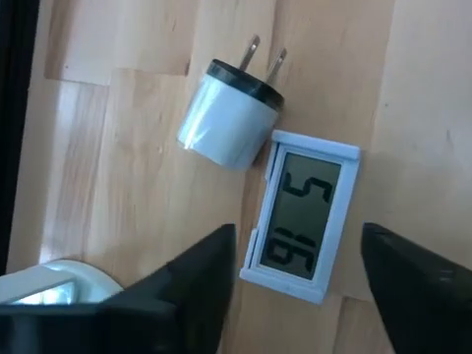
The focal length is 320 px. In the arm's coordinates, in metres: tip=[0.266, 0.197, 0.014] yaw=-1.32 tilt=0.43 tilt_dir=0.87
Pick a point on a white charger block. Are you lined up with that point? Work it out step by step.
White charger block: at (236, 103)
Where the gripper would land: (309, 226)
Offset right in the image ~ -0.022 m
Offset up in the image ~ 0.046 m
Image right, in the arm's axes = (cos(yaw), sin(yaw)) = (cos(-1.32), sin(-1.32)) = (0.248, -0.969)
Image up, in the arm's axes = (-sin(yaw), cos(yaw)) = (0.969, 0.248)
Move = offset right * image right + offset up * image up = -0.022 * (0.248, -0.969) + 0.046 * (0.969, 0.248) = (0.039, 0.033) m
Target = tip + move = (0.266, 0.197) + (0.039, 0.033) = (0.305, 0.230) m
Length of the move = sqrt(0.039**2 + 0.033**2) = 0.051 m
Lined up (within 0.02 m)? 0.051 >= 0.02, so no
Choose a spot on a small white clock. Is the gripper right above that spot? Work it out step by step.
Small white clock: at (313, 162)
Where the gripper would land: (309, 226)
Offset right in the image ~ 0.001 m
Offset up in the image ~ 0.025 m
Image right, in the arm's axes = (cos(yaw), sin(yaw)) = (cos(-1.32), sin(-1.32)) = (0.248, -0.969)
Image up, in the arm's axes = (-sin(yaw), cos(yaw)) = (0.969, 0.248)
Move = offset right * image right + offset up * image up = 0.001 * (0.248, -0.969) + 0.025 * (0.969, 0.248) = (0.024, 0.005) m
Target = tip + move = (0.266, 0.197) + (0.024, 0.005) = (0.290, 0.202) m
Length of the move = sqrt(0.024**2 + 0.005**2) = 0.025 m
Lined up (within 0.02 m)? 0.025 >= 0.02, so no
